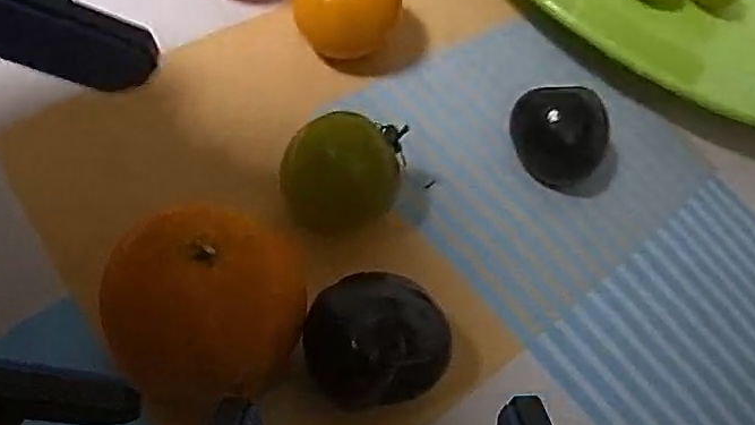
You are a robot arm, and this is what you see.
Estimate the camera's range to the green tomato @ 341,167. roughly 0.153 m
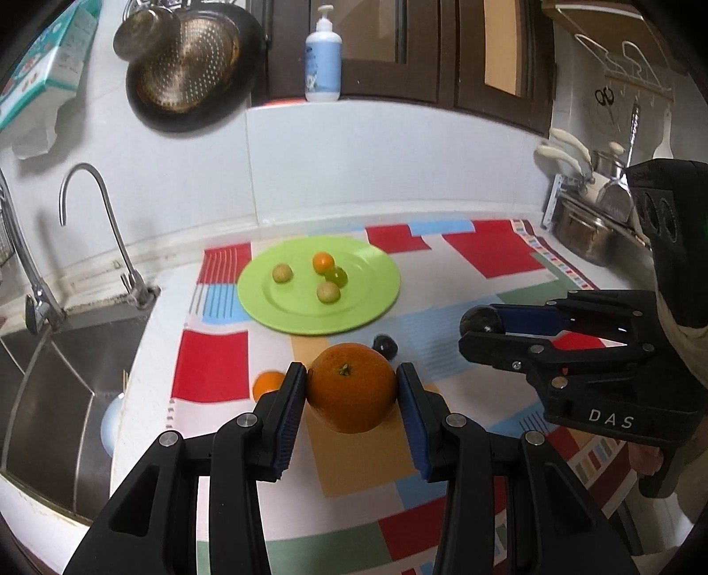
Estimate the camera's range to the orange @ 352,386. roughly 0.102 m
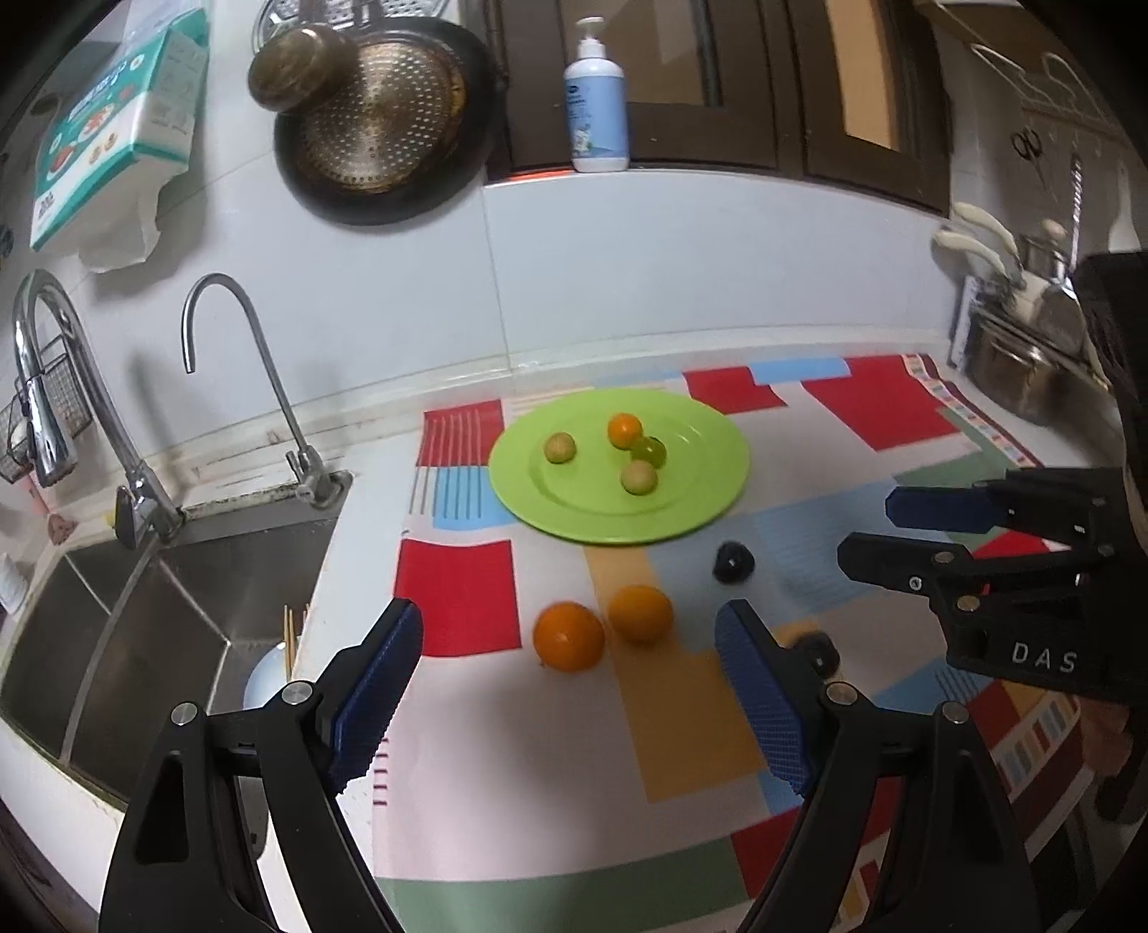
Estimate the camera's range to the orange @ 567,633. roughly 0.213 m
